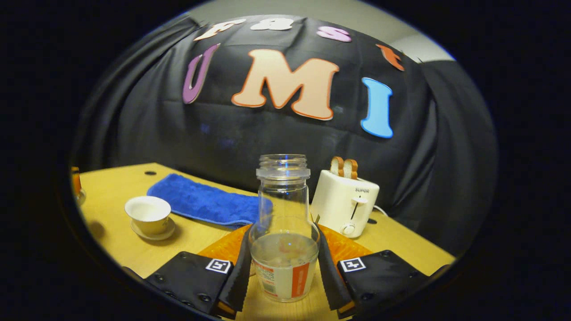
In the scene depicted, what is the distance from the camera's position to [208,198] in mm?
329

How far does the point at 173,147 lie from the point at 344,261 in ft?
2.273

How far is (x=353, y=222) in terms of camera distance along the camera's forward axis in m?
0.281

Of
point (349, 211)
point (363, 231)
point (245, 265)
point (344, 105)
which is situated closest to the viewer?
point (245, 265)

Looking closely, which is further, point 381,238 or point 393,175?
point 393,175

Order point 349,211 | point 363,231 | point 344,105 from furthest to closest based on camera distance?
point 344,105 → point 363,231 → point 349,211

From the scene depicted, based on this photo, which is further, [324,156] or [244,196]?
[324,156]

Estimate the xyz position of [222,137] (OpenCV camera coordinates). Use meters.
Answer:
(-0.233, -0.115, 0.481)

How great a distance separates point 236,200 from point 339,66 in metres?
0.689

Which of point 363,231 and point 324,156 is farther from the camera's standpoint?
point 324,156

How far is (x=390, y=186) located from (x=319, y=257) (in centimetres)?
60.6

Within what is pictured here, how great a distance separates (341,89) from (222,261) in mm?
609

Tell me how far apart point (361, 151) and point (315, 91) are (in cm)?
30.7

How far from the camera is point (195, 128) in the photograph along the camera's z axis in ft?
1.549

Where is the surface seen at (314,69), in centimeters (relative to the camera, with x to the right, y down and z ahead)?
(11.1, -42.0, 42.8)

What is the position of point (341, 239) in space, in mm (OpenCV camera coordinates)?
(49, 75, 102)

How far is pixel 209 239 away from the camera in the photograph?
8.26 inches

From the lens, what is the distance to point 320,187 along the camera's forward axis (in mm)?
398

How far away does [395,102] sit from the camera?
1.482 ft

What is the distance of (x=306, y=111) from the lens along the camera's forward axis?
45.9 cm

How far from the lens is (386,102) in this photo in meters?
0.453

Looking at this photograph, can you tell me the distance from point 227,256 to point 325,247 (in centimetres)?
7.5

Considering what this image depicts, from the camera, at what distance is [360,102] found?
1.495 ft
